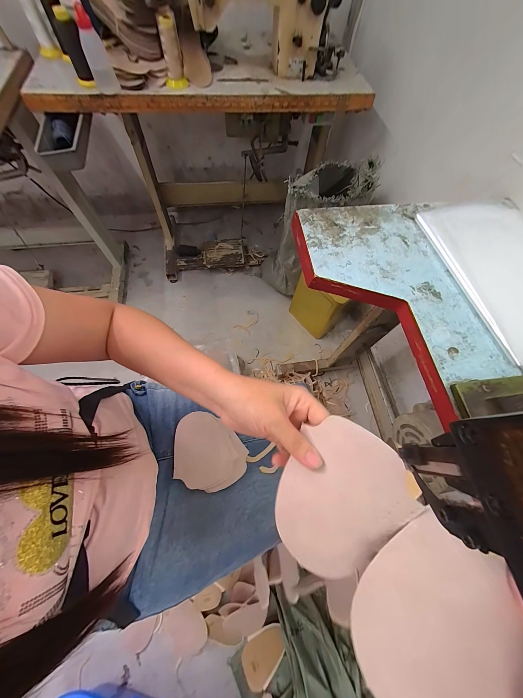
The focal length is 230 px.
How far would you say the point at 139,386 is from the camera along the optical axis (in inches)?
18.53

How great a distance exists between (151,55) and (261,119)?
0.326 m

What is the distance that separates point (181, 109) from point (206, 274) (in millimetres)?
689

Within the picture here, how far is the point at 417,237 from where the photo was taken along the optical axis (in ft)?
1.524

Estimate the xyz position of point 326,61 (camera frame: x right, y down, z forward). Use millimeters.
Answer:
(203, -906, 732)

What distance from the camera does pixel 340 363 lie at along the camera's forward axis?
3.505 feet

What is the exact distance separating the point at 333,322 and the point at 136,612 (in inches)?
41.21

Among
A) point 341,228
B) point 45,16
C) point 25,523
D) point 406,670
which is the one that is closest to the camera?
point 406,670

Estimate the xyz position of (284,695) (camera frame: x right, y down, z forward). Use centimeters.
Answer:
(5.9, 89.1, 59.7)

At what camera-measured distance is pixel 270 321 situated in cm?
119.6

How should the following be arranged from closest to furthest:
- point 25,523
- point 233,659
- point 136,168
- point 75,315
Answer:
point 25,523
point 75,315
point 233,659
point 136,168

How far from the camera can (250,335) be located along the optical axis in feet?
3.926

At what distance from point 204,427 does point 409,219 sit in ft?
1.918

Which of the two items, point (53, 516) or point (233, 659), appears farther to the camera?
point (233, 659)

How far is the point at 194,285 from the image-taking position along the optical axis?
4.196ft

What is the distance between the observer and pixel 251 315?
122.2cm

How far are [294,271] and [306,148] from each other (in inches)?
30.81

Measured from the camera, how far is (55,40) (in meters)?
0.632

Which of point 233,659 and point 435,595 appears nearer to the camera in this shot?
point 435,595

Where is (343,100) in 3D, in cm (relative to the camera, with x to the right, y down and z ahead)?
(24.9, -75.6, 70.7)

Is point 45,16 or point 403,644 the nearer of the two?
point 403,644

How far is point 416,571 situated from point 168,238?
1527mm

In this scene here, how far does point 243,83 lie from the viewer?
69.4 centimetres
